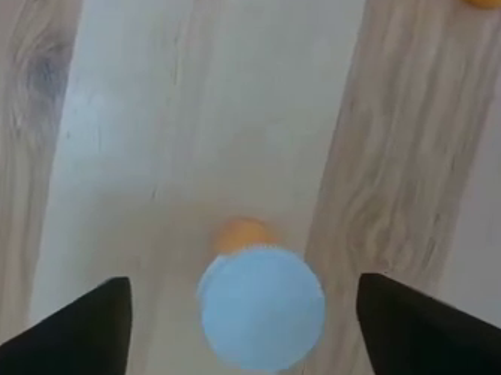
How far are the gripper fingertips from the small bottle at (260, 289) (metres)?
0.011 metres
